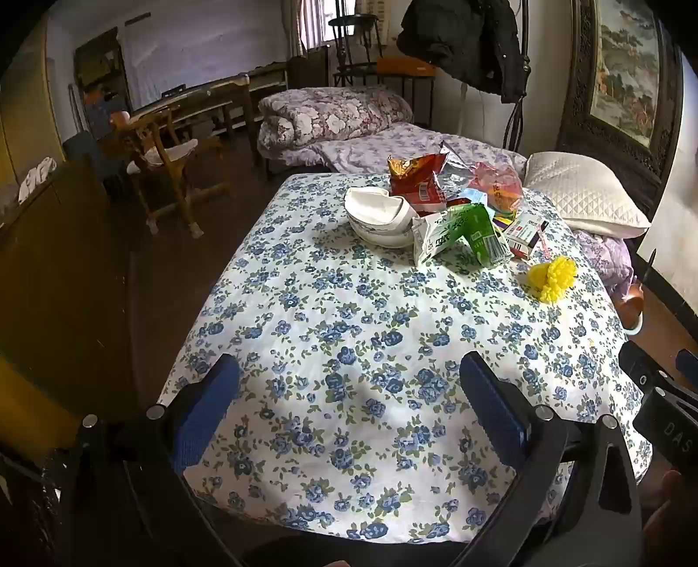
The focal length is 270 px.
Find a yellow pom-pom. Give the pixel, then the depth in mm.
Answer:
[551,279], 214 mm

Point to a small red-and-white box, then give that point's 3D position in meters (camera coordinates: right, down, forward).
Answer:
[527,233], at (0.222, -0.062, 0.279)

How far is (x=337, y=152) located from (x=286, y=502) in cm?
110.7

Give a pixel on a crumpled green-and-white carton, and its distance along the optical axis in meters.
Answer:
(459,235), 0.264 meters

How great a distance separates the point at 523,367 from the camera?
0.19 meters

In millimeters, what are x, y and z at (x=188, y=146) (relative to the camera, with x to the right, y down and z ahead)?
(-864, -737, 1128)

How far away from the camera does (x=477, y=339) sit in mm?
215

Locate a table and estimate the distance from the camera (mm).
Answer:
(349, 331), 231 mm

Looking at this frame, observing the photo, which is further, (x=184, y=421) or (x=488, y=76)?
(x=488, y=76)

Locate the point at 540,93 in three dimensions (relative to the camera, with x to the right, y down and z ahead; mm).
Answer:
(961, -947, 831)

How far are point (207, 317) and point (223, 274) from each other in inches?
2.46

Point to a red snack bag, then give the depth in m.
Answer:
(415, 178), 0.269 m

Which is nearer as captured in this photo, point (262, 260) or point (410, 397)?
point (410, 397)

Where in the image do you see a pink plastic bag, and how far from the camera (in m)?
(500, 183), 0.269 m

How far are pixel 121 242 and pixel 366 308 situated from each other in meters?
1.67

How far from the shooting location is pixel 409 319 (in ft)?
0.77

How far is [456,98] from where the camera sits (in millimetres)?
1287

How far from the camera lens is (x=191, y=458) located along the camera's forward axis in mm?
59

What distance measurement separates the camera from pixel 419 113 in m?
1.61

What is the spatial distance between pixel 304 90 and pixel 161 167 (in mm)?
888

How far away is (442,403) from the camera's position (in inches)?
7.08

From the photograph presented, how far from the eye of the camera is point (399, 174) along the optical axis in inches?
11.56

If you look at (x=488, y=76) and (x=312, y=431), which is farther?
(x=488, y=76)
